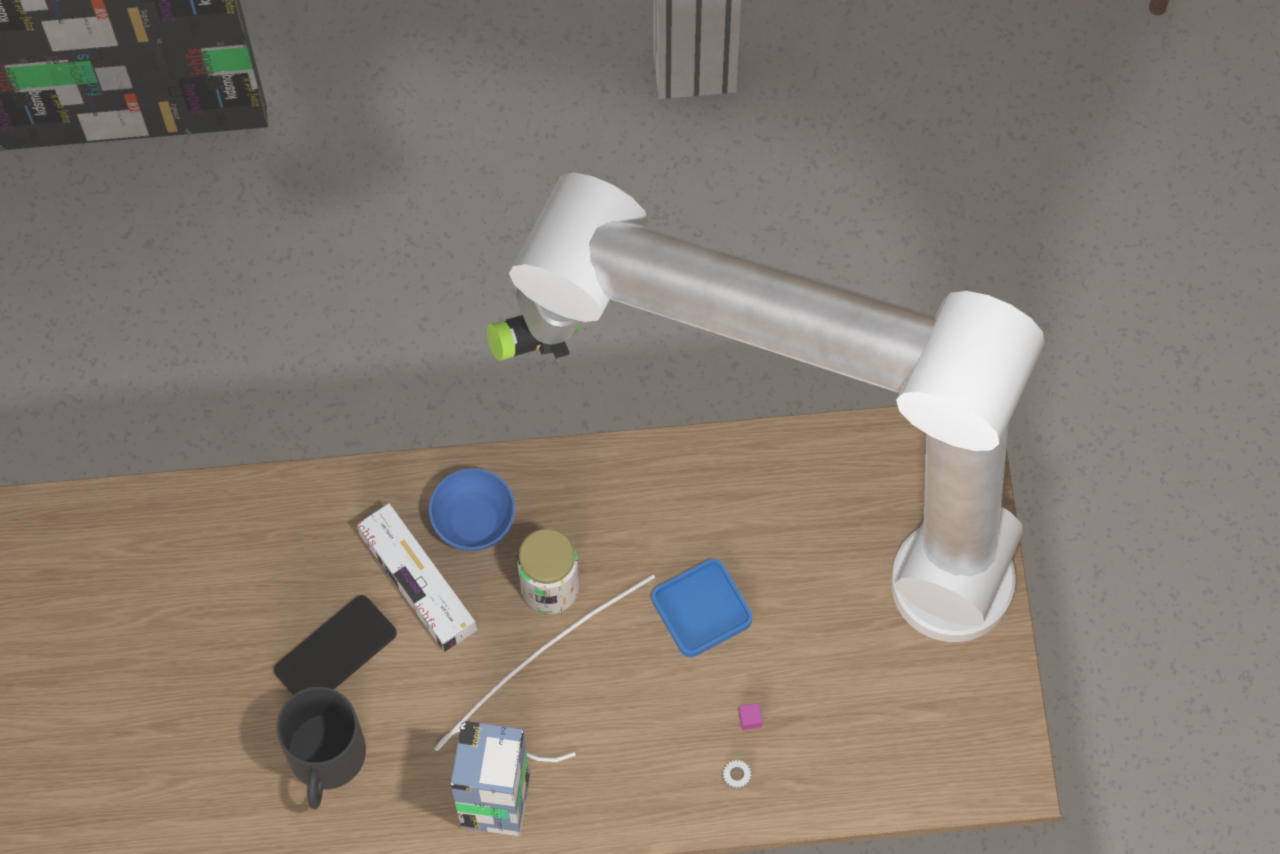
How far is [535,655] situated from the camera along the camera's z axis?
354.1cm

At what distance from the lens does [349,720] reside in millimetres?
3507

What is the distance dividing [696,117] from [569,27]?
0.260m

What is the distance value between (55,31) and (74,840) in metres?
1.465

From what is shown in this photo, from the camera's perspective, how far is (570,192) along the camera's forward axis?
10.545 ft

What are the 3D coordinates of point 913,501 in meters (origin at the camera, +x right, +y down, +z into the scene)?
(0.327, 0.089, 3.613)

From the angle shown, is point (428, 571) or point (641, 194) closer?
point (428, 571)

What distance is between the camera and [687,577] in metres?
3.576

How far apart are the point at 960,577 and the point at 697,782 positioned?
1.271ft

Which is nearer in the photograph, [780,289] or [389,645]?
[780,289]

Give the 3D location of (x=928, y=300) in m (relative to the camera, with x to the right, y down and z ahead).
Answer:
(0.447, -0.196, 4.694)

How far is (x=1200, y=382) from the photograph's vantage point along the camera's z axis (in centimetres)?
464.2

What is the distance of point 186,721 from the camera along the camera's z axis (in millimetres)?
3518

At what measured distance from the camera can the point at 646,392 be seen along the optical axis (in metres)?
4.640

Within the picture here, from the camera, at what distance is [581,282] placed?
317.8 centimetres

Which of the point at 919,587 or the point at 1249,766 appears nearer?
the point at 919,587

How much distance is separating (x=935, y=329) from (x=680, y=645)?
2.266ft
